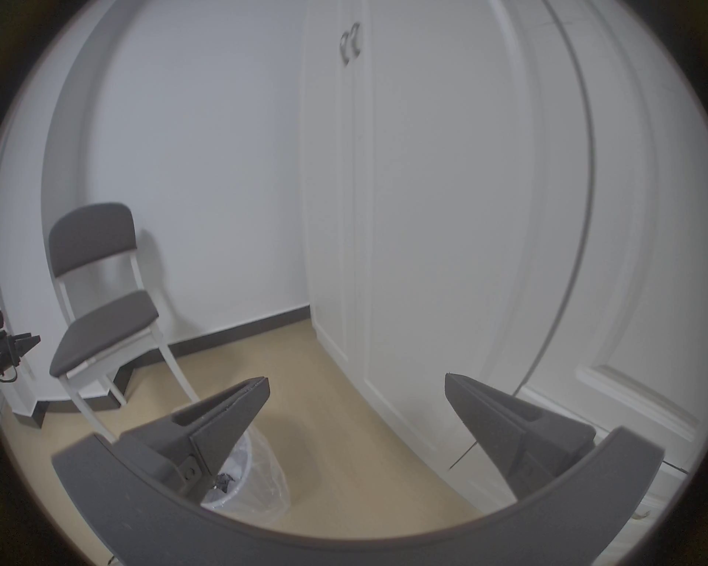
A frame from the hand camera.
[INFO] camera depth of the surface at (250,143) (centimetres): 67.5
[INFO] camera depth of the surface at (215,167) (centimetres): 63.6
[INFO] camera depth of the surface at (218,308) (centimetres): 82.9
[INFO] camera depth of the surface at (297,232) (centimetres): 94.9
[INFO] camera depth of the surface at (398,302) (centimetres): 36.6
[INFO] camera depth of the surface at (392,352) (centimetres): 41.6
